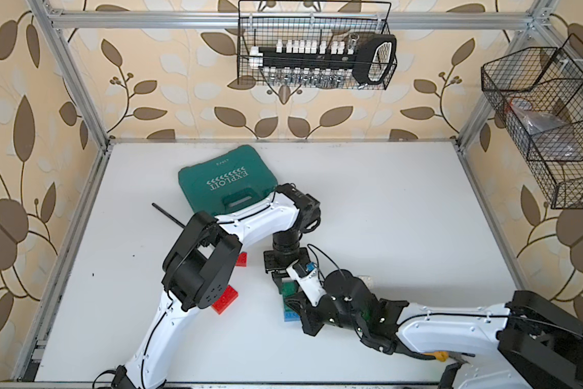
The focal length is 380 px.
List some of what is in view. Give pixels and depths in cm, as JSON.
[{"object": "green plastic tool case", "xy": [231, 181], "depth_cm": 106.5}, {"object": "black allen key", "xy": [180, 223], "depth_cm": 103.5}]
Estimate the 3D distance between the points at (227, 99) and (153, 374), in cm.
76.3
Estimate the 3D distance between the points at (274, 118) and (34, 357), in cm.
87.9
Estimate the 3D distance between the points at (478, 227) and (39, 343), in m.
1.146
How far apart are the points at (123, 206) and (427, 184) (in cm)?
88.8
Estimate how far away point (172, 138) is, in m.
1.260
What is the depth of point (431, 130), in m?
1.231
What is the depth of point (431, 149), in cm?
121.5
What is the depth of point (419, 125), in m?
1.215
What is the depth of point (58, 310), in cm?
90.4
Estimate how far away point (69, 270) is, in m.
0.970
